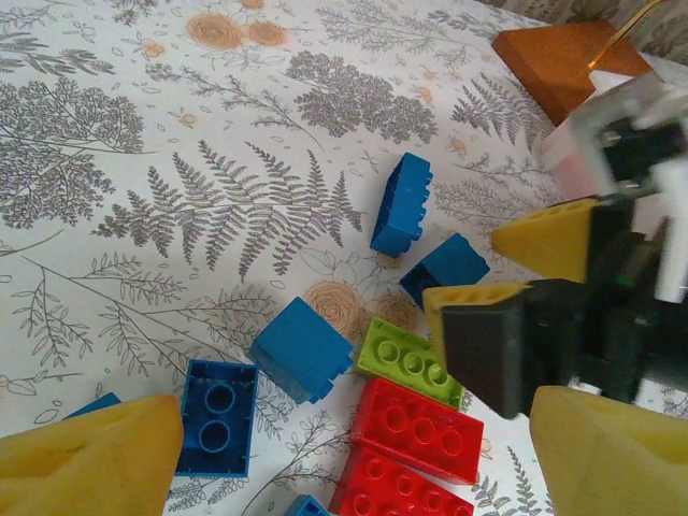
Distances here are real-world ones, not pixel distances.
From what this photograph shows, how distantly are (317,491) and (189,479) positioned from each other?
0.198 feet

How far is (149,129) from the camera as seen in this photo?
26.4 cm

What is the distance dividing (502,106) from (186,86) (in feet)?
0.931

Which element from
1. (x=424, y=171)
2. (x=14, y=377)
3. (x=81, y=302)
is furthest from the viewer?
(x=424, y=171)

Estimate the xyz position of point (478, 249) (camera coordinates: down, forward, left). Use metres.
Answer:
(-0.006, 0.307, -0.096)

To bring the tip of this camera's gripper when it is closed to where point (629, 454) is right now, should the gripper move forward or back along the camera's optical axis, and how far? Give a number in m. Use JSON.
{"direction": "back", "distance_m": 0.031}

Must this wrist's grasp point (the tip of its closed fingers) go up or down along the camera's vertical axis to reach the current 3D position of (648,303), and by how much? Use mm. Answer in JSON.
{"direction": "up", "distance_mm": 18}

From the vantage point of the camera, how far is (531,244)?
0.252m

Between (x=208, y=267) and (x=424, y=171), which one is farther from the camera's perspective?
(x=424, y=171)

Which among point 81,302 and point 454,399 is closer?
point 81,302

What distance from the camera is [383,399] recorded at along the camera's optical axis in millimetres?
214

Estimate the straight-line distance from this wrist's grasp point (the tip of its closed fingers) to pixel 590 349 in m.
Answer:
0.113

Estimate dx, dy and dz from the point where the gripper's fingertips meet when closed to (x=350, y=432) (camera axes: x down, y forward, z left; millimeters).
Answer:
(55, 120, 0)

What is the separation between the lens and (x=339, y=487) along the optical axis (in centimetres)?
20.2

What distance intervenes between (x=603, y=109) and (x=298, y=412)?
190 millimetres

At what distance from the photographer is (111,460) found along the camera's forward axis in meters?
0.069

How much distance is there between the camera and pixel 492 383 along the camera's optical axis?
179mm

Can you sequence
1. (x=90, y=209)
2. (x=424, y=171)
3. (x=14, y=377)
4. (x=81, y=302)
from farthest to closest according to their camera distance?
(x=424, y=171) > (x=90, y=209) > (x=81, y=302) > (x=14, y=377)

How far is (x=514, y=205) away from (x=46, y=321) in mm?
323

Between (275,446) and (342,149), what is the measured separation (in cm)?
20.3

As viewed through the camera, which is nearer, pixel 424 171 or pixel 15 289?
pixel 15 289

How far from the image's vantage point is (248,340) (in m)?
0.225

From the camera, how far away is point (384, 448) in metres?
0.199

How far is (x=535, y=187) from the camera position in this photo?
0.360 meters

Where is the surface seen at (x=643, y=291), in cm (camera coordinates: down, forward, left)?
(1.2, 15.0, -10.7)

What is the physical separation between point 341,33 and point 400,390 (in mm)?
311

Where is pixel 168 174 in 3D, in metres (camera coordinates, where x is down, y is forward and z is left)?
(-0.051, 0.254, 0.109)
